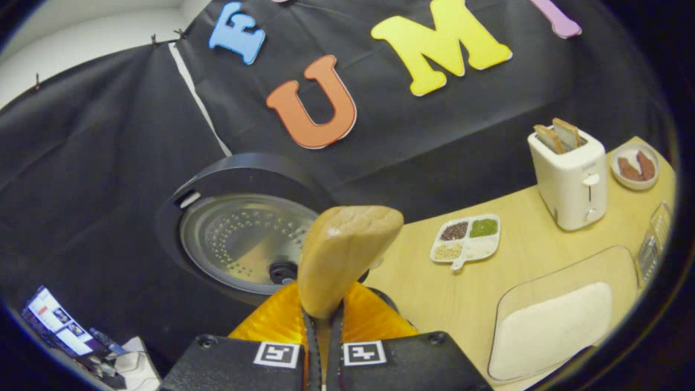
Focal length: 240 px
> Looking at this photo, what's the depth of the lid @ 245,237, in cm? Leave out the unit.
25.5
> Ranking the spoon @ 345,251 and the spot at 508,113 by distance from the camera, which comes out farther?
spot at 508,113
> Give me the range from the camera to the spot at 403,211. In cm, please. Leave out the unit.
79.0
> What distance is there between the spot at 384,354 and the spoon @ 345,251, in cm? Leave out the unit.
4.9
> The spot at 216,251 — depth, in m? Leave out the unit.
0.254
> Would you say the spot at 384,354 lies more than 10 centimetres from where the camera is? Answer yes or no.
No
